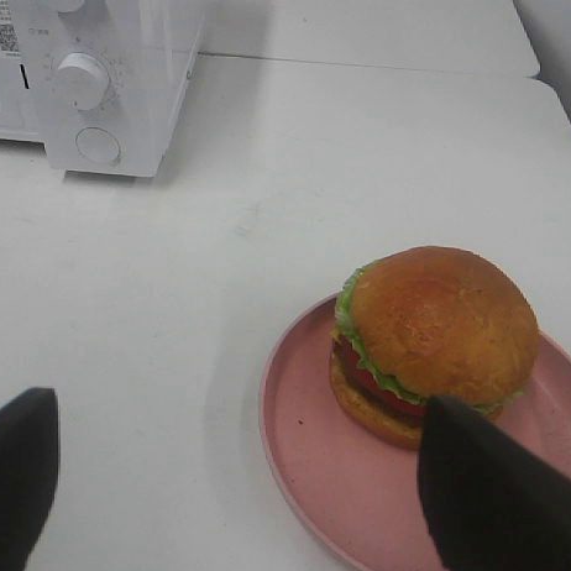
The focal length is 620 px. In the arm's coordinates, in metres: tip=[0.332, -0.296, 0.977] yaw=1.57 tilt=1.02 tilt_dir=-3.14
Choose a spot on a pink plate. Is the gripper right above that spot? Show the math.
Pink plate: pixel (345, 496)
Where the gripper would land: below the image
Error right in the image: about 0.059 m
Error up in the image: about 0.064 m
Image right, in the arm's axes = (cos(yaw), sin(yaw)) = (cos(1.57), sin(1.57)) = (0.001, 1.000)
Image up, in the arm's axes = (-sin(yaw), cos(yaw)) = (-1.000, 0.001)
Move = error right * image right + error up * image up = 0.059 * (0.001, 1.000) + 0.064 * (-1.000, 0.001) = (-0.064, 0.059) m
Goal = tip + move = (0.332, -0.296) + (-0.064, 0.059) = (0.268, -0.237) m
Distance to move = sqrt((-0.064)^2 + 0.059^2) = 0.087 m
Lined up (within 0.02 m)? 0.087 >= 0.02, so no
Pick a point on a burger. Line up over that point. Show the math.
Burger: pixel (434, 340)
Where the gripper would land: below the image
Error right in the image: about 0.100 m
Error up in the image: about 0.117 m
Image right, in the arm's axes = (cos(yaw), sin(yaw)) = (cos(1.57), sin(1.57)) = (0.001, 1.000)
Image up, in the arm's axes = (-sin(yaw), cos(yaw)) = (-1.000, 0.001)
Move = error right * image right + error up * image up = 0.100 * (0.001, 1.000) + 0.117 * (-1.000, 0.001) = (-0.117, 0.100) m
Goal = tip + move = (0.332, -0.296) + (-0.117, 0.100) = (0.215, -0.196) m
Distance to move = sqrt((-0.117)^2 + 0.100^2) = 0.154 m
Lined up before the move (within 0.02 m)? 0.154 >= 0.02, so no
